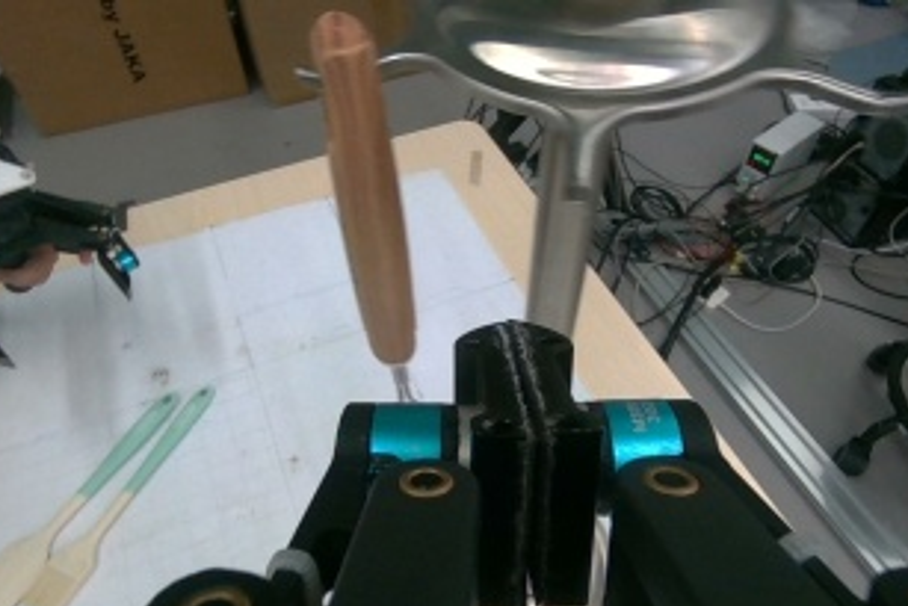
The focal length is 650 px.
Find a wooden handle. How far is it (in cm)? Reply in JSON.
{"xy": [341, 51], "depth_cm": 12.7}
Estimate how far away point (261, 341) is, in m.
0.586
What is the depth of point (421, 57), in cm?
13.4
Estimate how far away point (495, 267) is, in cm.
63.3
